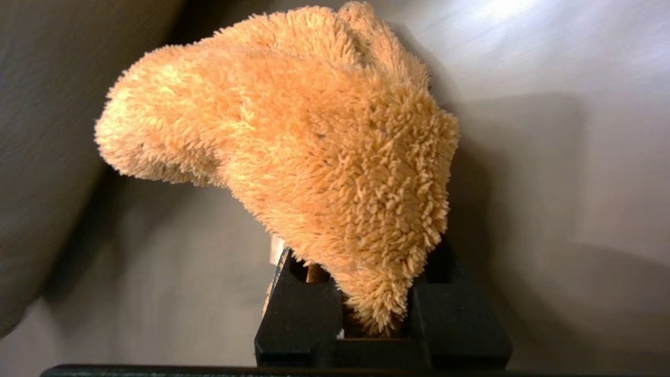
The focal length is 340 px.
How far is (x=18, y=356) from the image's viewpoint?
1.187 feet
